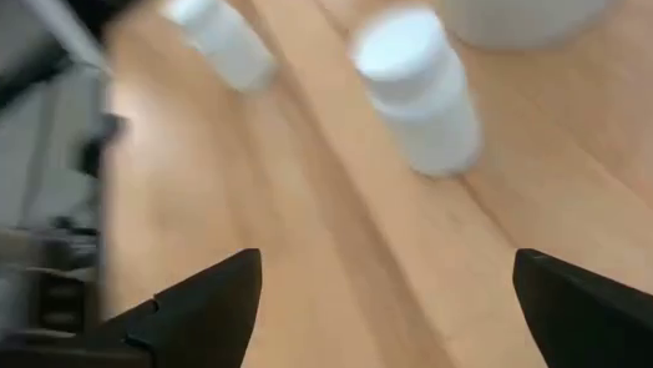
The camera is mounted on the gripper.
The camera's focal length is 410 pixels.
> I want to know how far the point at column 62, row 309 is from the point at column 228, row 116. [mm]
Approximately 164 millimeters.
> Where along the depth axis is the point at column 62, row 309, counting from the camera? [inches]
I'd estimate 9.6 inches.
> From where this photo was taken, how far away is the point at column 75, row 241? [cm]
The depth is 30.5 centimeters.
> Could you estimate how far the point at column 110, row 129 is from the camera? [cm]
About 38.5 centimeters.
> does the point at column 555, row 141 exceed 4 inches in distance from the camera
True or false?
True
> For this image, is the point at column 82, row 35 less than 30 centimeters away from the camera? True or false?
False
